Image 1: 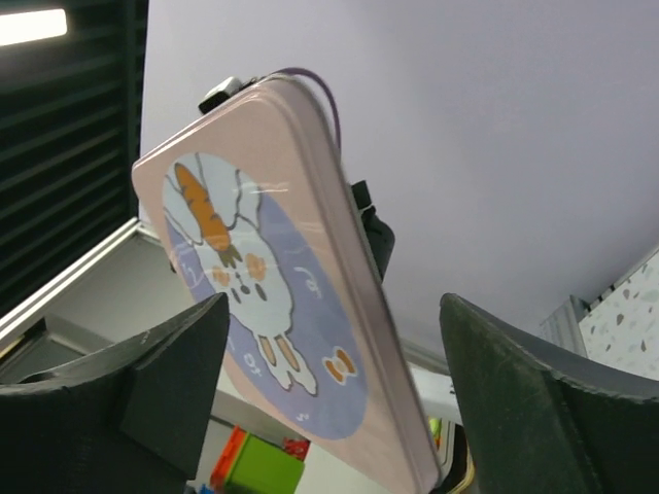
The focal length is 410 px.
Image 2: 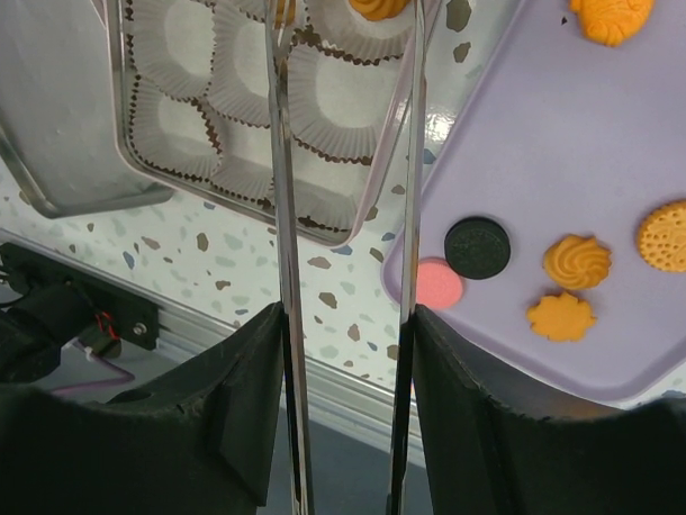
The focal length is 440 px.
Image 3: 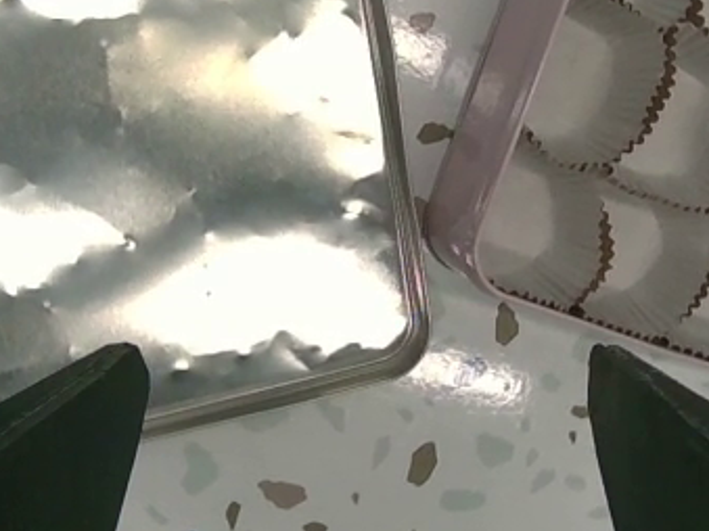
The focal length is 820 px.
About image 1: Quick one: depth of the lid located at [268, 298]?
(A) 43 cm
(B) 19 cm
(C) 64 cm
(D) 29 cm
B
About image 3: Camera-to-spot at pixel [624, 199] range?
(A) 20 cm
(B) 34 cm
B
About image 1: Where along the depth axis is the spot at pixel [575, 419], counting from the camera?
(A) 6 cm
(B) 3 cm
A
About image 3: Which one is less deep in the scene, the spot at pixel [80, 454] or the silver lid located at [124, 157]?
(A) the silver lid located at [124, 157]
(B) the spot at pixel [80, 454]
B
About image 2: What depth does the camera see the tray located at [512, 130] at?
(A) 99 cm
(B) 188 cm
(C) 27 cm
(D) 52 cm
C
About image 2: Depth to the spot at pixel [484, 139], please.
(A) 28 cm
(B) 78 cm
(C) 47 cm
A
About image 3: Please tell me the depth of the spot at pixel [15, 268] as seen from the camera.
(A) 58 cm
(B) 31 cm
B
